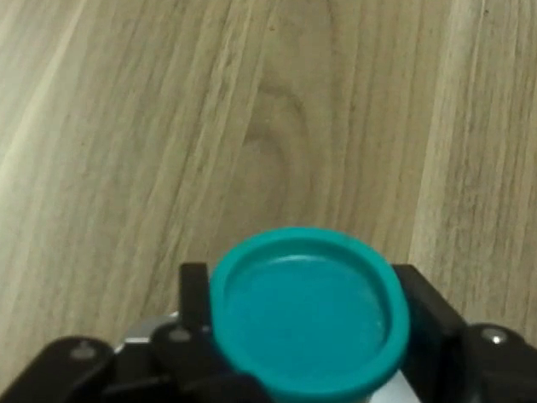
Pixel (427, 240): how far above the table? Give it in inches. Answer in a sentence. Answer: Its height is 0in.
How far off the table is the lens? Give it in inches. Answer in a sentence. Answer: The camera is at 8in.
